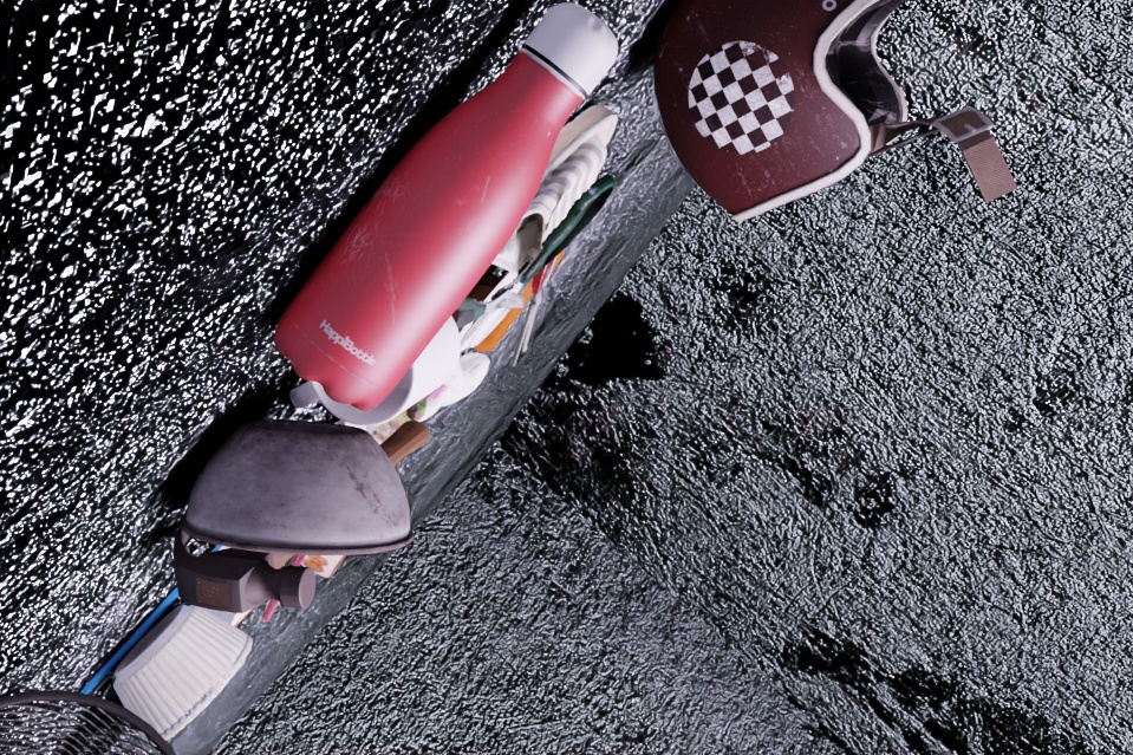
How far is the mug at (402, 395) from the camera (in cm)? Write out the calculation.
Endpoints: (293, 404), (458, 329)
Physical size ≈ 12.2 cm
Size in pixels = √((458 − 293)² + (404 − 329)²) = 181 px
Focal length ≈ 1080 px
Distance from the camera = focal length × physical size ÷ size in pixels = 1080 × 12.2 ÷ 181 = 72.8 cm
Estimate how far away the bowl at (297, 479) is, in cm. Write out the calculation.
Endpoints: (189, 495), (410, 506)
Physical size ≈ 13.9 cm
Size in pixels = √((410 − 189)² + (506 − 495)²) = 221 px
Distance from the camera = focal length × physical size ÷ size in pixels = 1080 × 13.9 ÷ 221 = 67.9 cm
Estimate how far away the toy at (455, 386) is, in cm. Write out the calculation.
Endpoints: (484, 353), (421, 421)
Physical size ≈ 9.0 cm
Size in pixels = √((484 − 421)² + (421 − 353)²) = 93 px
Distance from the camera = focal length × physical size ÷ size in pixels = 1080 × 9.0 ÷ 93 = 104.5 cm
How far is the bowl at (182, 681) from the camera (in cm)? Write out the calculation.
Endpoints: (233, 613), (137, 716)
Physical size ≈ 11.6 cm
Size in pixels = √((233 − 137)² + (716 − 613)²) = 141 px
Distance from the camera = focal length × physical size ÷ size in pixels = 1080 × 11.6 ÷ 141 = 88.9 cm
